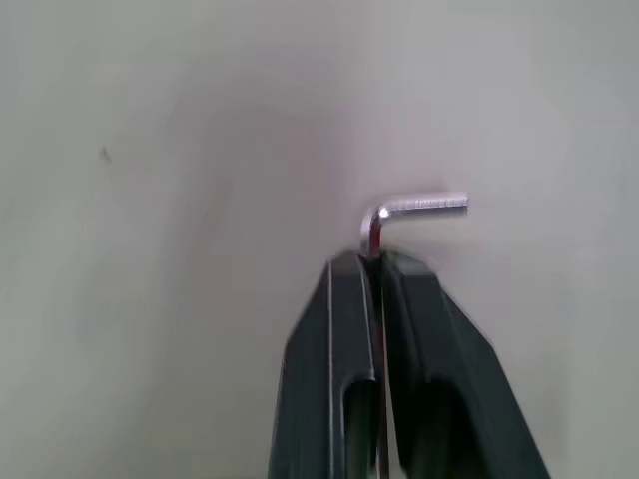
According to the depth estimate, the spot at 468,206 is 10.5 cm from the camera.
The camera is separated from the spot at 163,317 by 10.4 cm.
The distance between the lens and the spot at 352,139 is 11.3 cm.
